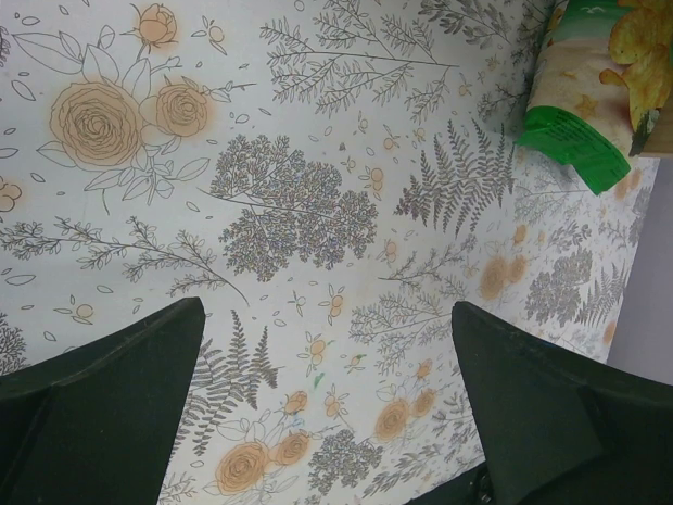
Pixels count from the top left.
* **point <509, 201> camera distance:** 42 cm
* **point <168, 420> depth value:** 12 cm
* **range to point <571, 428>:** 8 cm
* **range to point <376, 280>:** 33 cm
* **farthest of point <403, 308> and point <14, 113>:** point <403, 308>
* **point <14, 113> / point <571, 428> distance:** 23 cm
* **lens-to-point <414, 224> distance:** 34 cm
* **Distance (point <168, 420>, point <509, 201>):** 38 cm
